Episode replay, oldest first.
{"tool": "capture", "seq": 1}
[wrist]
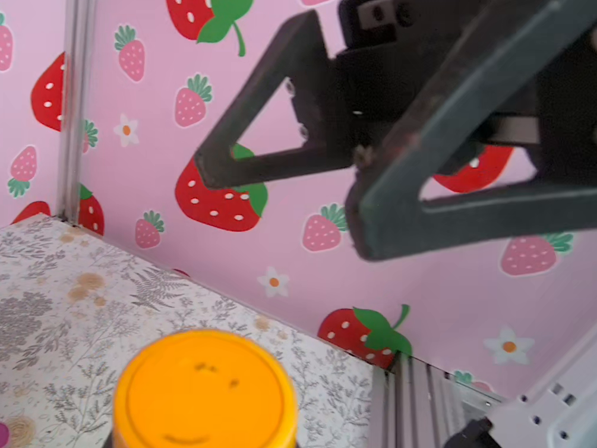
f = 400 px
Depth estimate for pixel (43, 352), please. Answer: 0.465 m
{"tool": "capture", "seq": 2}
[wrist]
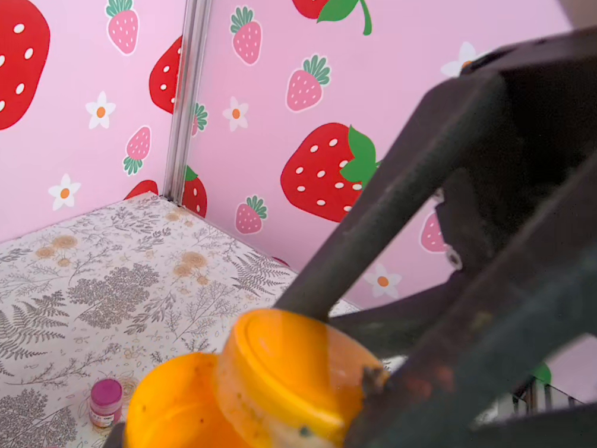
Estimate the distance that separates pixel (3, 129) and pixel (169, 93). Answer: 0.328 m
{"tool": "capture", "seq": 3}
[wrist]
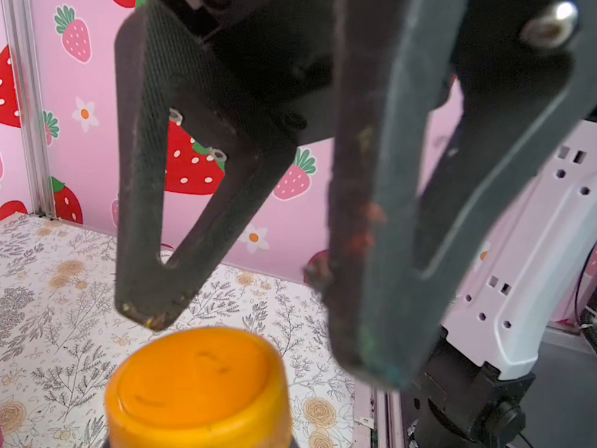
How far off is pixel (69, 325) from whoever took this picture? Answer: 0.506 m
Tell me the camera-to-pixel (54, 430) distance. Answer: 0.383 m
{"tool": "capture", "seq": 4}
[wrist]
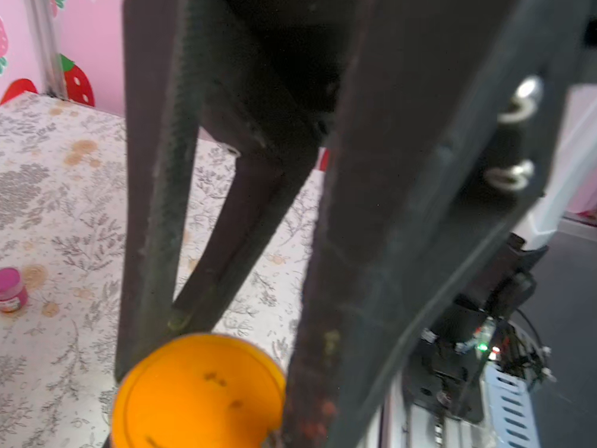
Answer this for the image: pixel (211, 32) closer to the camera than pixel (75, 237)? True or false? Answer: true
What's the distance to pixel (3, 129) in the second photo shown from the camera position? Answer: 0.491 m
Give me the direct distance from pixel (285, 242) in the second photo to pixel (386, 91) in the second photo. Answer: 0.311 m
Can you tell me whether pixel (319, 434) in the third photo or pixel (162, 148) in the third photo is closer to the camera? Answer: pixel (162, 148) in the third photo
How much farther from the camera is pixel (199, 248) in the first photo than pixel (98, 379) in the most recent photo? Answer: 0.396 m
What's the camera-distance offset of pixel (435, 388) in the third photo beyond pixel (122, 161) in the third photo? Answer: 0.316 m
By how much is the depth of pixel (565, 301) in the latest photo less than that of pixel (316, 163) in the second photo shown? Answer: 0.146 m
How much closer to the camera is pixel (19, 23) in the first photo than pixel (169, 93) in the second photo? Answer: 0.200 m
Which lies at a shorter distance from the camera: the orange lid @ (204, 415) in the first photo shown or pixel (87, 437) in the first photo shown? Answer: the orange lid @ (204, 415) in the first photo shown
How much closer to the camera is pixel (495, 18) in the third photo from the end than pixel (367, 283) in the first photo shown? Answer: 0.148 m
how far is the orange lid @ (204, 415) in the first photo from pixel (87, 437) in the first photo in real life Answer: 0.439 m
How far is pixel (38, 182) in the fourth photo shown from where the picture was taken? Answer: 0.527 m
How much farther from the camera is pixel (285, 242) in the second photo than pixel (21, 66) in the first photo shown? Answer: 0.203 m
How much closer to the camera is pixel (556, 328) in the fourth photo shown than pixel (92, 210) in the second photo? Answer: 0.168 m
